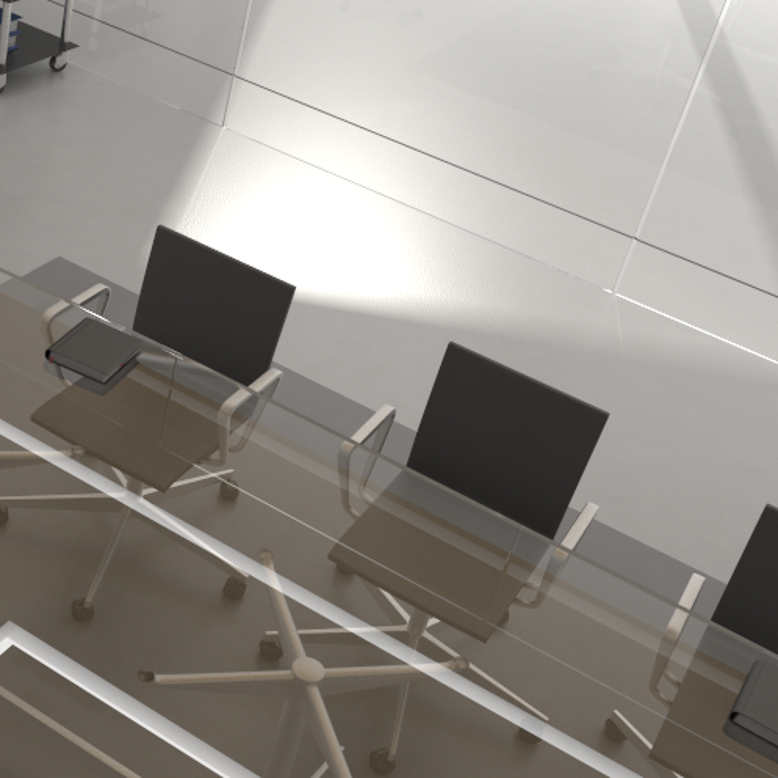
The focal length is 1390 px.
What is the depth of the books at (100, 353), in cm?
324.1
